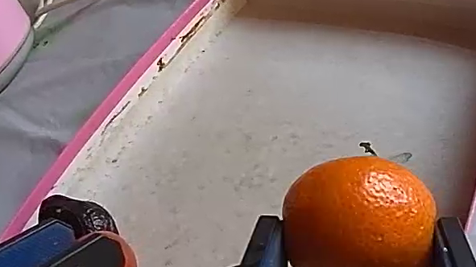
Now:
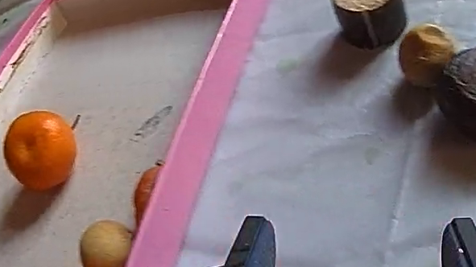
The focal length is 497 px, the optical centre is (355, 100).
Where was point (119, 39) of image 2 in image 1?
[325, 45]
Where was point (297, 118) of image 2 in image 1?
out of view
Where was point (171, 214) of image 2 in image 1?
out of view
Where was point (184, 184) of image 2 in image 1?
hidden
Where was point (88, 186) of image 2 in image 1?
hidden
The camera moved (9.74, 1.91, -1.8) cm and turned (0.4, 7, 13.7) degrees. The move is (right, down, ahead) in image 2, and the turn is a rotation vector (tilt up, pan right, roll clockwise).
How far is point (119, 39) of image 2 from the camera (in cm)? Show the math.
In image 1: (325, 45)
Lens distortion: too large to triangulate
Estimated depth ≈ 30.2 cm
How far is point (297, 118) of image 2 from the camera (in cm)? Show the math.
In image 1: out of view, so can't triangulate
Estimated depth ≈ 22.3 cm
